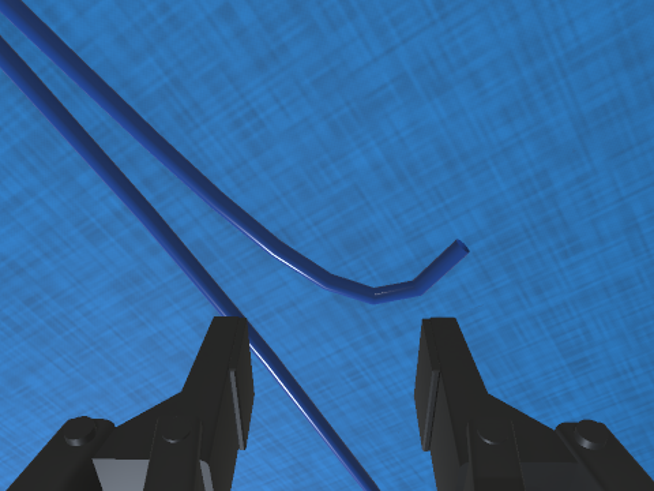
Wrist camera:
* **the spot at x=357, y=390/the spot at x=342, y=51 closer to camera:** spot at x=342, y=51
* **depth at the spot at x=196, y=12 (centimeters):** 16
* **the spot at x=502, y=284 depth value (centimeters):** 21
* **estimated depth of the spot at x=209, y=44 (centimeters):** 17
